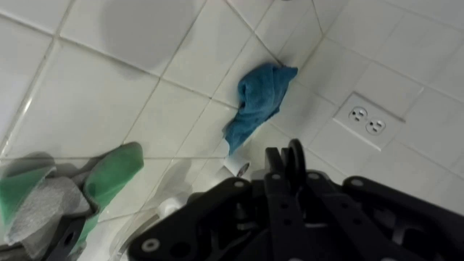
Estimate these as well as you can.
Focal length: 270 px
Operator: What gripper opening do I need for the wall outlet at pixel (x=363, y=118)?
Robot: 7.7 centimetres
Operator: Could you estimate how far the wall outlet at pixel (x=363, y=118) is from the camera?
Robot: 59.1 centimetres
